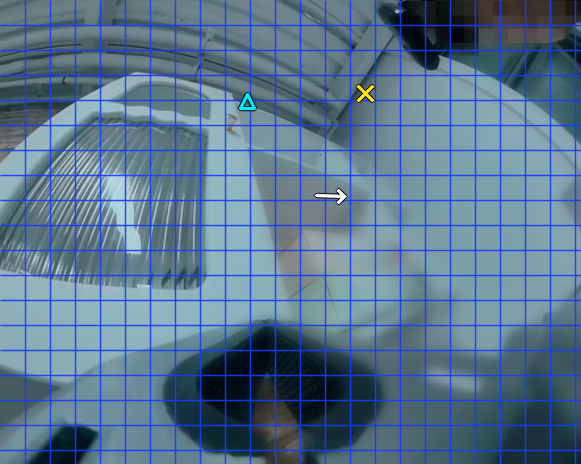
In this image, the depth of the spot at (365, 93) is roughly 47.4 in.
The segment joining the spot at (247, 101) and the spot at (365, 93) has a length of 37.0 in.
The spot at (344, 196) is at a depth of 19.2 in.
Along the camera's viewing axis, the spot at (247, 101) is 37.9 in out.
